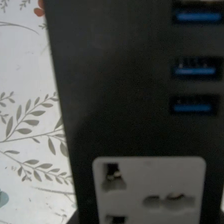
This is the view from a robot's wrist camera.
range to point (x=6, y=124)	14.1 cm
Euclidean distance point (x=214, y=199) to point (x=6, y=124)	13.9 cm
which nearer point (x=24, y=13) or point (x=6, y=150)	Point (x=24, y=13)
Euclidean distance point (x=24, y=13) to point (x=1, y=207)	13.4 cm
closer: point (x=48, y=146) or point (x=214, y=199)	Point (x=214, y=199)
